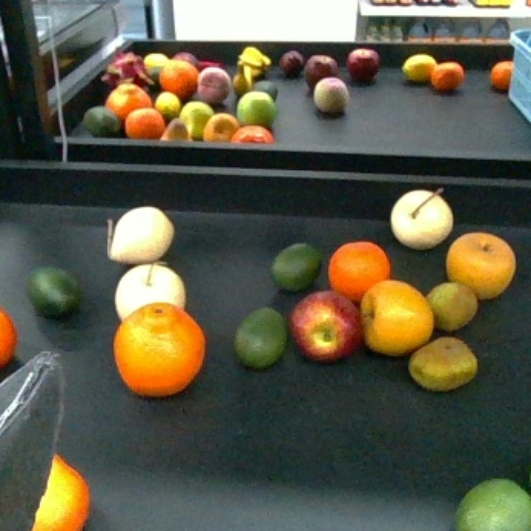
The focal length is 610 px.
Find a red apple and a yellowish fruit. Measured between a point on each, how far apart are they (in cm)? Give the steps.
Red apple: pixel (329, 326), depth ≈ 70.3 cm
Yellowish fruit: pixel (455, 306), depth ≈ 75.0 cm
Difference across the image ≈ 16.1 cm
Depth difference = 75.0 - 70.3 = 4.7 cm
Total distance = √(difference across the image² + depth difference²) = √(16.1² + 4.7²) = 16.8 cm
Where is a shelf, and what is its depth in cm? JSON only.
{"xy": [272, 464], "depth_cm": 59.9}
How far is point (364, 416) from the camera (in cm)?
64.7
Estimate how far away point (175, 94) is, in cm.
174.3
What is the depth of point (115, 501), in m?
0.565
